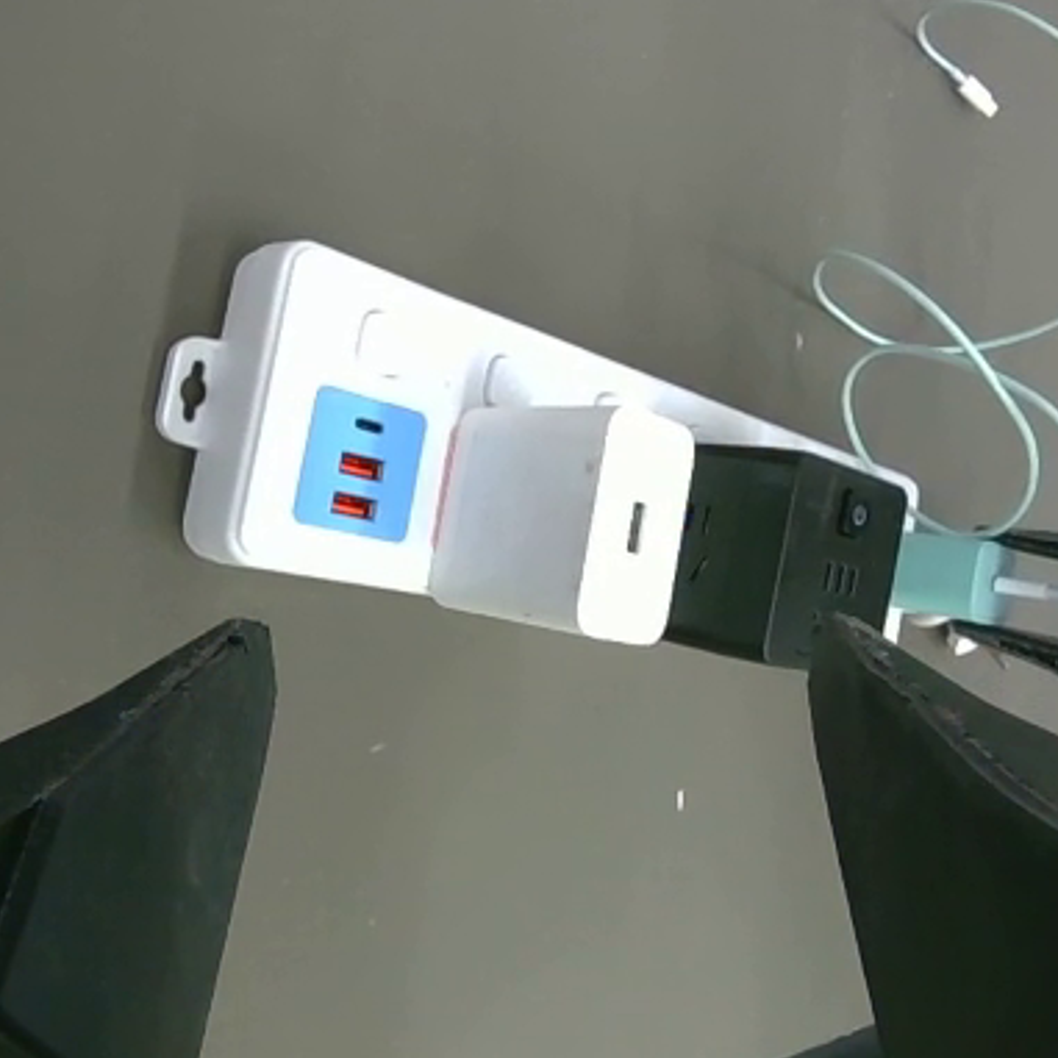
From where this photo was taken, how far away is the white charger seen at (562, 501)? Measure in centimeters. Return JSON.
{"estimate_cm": 25.3}

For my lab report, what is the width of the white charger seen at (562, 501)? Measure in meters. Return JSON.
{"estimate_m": 0.063}

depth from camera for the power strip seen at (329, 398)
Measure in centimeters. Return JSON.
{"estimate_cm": 26.1}

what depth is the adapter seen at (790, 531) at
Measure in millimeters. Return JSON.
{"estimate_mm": 290}

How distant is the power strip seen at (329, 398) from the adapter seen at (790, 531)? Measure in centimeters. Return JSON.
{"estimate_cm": 12.6}

